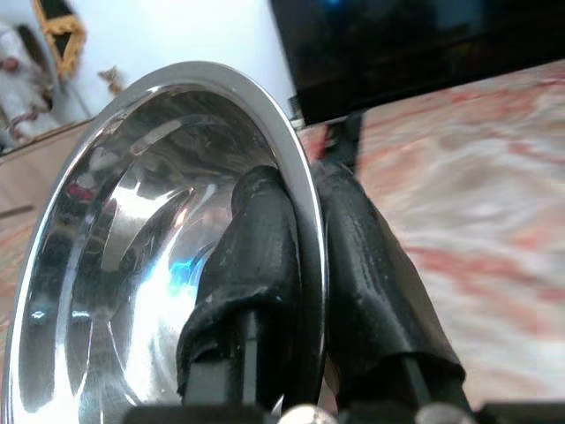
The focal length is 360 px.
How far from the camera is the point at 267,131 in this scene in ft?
0.271

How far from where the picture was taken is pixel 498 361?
19.0 centimetres

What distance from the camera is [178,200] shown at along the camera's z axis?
161mm

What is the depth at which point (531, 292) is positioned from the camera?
22.3cm

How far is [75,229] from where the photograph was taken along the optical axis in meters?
0.163

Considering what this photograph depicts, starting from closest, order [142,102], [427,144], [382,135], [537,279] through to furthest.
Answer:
[142,102]
[537,279]
[427,144]
[382,135]

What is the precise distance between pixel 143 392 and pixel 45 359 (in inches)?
1.75

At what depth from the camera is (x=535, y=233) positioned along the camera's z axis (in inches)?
10.56

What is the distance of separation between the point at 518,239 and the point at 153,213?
261 mm

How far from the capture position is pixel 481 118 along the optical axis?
1.695 feet

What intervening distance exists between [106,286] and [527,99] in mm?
608

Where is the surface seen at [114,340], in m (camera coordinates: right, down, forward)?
(-0.074, 0.060, 0.159)

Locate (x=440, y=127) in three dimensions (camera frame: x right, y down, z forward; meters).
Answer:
(0.242, -0.118, 0.538)

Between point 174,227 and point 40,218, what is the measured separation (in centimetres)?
5.8

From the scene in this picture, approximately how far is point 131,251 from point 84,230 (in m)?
0.023

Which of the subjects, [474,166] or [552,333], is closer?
[552,333]

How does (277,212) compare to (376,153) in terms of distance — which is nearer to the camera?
(277,212)

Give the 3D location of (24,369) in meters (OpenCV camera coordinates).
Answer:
(-0.103, 0.066, 0.145)

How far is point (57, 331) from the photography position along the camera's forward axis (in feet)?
0.513

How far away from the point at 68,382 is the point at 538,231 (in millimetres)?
313

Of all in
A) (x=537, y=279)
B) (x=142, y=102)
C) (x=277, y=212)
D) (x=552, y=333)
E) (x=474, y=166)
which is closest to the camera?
(x=277, y=212)

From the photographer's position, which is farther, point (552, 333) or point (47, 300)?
point (552, 333)

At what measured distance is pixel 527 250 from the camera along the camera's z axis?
0.255m
